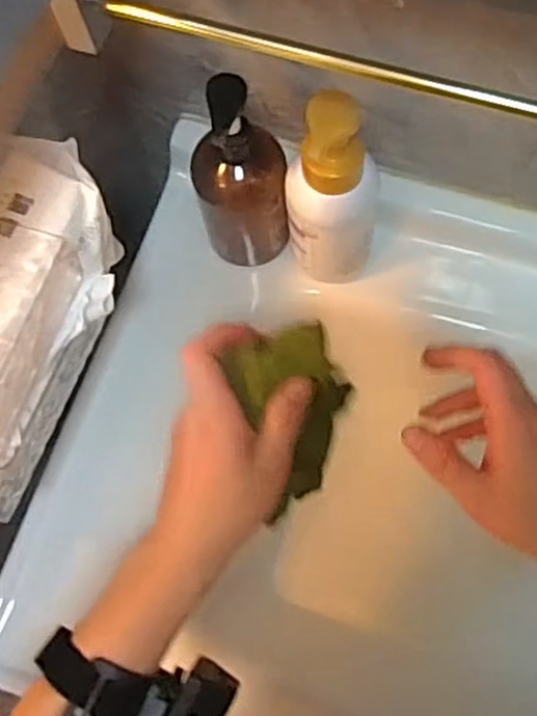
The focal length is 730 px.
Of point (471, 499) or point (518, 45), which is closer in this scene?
point (471, 499)

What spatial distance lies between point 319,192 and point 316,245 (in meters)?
0.050

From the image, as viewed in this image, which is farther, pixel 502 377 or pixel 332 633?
pixel 332 633

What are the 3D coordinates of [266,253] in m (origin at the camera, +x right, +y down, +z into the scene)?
(-0.001, -0.095, 0.658)

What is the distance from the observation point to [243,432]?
15.58 inches

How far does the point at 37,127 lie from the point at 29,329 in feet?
0.902

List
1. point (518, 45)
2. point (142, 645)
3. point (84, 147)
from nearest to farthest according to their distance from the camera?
point (142, 645), point (518, 45), point (84, 147)

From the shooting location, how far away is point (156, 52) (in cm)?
63.3

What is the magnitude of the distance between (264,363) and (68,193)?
0.600 ft

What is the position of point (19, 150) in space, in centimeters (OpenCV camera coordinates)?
(-16.1, -13.5, 48.0)

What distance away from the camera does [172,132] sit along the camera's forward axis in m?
0.666

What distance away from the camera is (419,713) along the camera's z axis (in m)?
0.661

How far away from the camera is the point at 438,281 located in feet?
2.229

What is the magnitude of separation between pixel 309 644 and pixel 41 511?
282 millimetres

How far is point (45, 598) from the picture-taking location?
0.599m

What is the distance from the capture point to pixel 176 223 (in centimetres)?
68.4

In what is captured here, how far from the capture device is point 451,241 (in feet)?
2.138

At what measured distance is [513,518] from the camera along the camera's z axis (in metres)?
0.384

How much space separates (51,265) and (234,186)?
0.172 meters

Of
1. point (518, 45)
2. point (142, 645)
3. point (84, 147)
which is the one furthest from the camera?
point (84, 147)

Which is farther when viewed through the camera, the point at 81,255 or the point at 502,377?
the point at 81,255

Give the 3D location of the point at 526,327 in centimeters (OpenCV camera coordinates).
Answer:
(24.4, -2.9, 67.1)

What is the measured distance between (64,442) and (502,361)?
1.254ft
